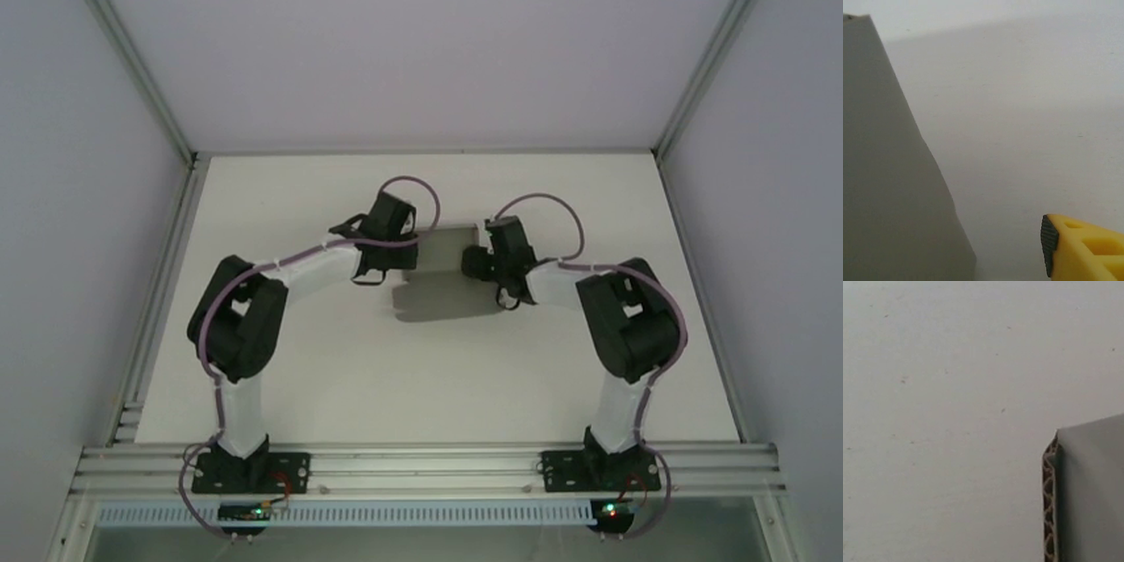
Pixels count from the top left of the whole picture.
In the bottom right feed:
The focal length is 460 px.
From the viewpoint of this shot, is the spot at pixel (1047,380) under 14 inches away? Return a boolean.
true
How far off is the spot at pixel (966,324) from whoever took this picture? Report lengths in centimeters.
16.8 centimeters from the camera.
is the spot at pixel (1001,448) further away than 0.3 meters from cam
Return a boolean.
false
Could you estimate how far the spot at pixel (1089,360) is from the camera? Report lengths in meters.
That's 0.166 meters.
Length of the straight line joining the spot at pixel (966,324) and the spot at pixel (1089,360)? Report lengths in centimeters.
My estimate is 4.6 centimeters.
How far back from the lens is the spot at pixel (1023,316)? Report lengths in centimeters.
Depth: 17.0 centimeters.
